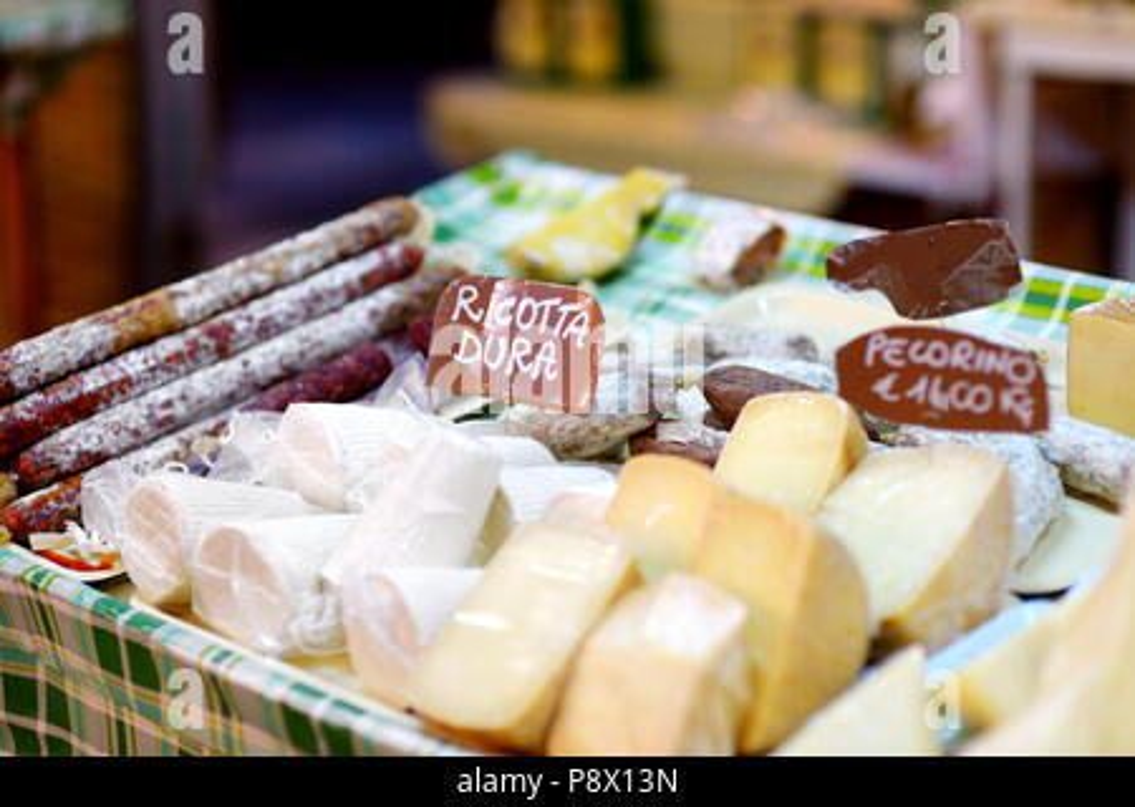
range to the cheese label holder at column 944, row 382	1.3 m
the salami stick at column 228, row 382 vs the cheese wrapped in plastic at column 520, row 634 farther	the salami stick
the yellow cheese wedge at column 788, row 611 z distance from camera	1.2 m
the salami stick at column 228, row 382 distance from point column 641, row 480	0.4 m
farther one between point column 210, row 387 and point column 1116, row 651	point column 210, row 387
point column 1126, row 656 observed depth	1.2 m
